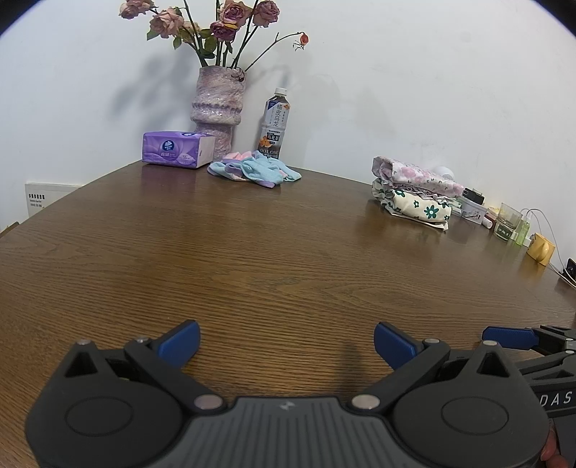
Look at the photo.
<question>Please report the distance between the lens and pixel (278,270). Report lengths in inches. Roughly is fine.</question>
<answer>~9 in.</answer>
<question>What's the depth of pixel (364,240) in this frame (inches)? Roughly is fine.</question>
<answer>~14 in.</answer>
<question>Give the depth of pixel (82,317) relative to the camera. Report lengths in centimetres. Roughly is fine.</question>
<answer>~14 cm.</answer>
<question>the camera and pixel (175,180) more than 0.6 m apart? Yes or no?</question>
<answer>No.</answer>
